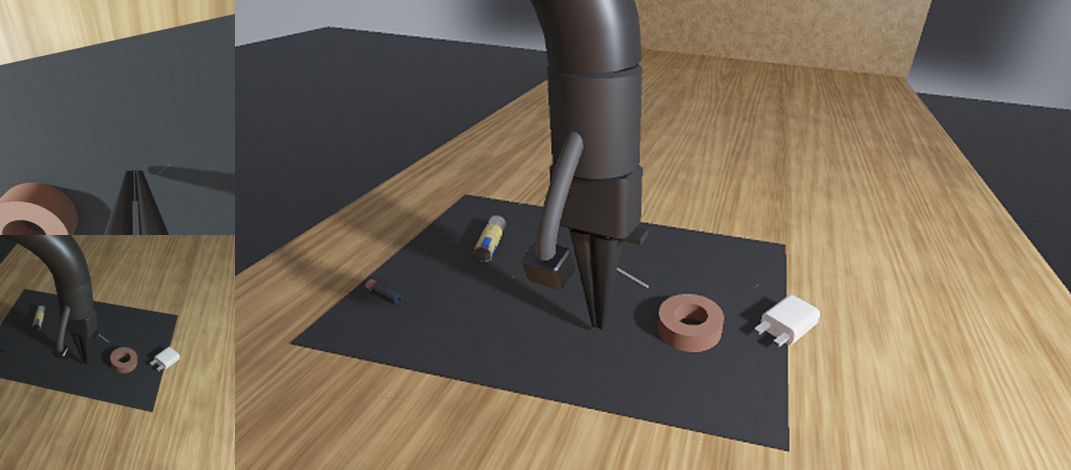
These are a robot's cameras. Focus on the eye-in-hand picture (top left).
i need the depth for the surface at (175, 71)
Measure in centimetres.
Estimated at 10.6 cm.
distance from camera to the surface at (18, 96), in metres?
Roughly 0.120 m.
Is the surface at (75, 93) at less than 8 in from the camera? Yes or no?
yes
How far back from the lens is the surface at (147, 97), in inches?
Around 4.4 in.
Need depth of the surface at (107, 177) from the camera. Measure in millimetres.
It's about 131 mm away.
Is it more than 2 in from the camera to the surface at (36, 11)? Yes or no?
yes
